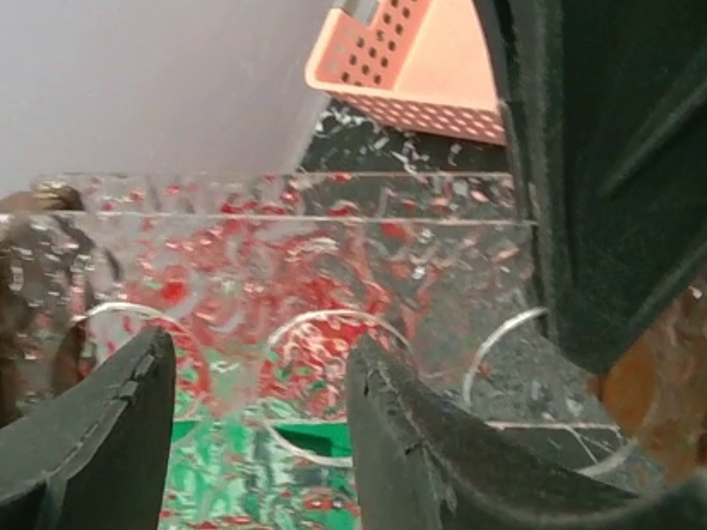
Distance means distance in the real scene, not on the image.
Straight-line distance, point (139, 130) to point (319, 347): 449 mm.
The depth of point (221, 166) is 614 mm.
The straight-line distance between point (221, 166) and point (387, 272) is 486 mm.
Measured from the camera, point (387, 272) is 150 mm away.
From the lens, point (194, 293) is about 149 mm away.
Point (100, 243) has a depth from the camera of 145 mm.
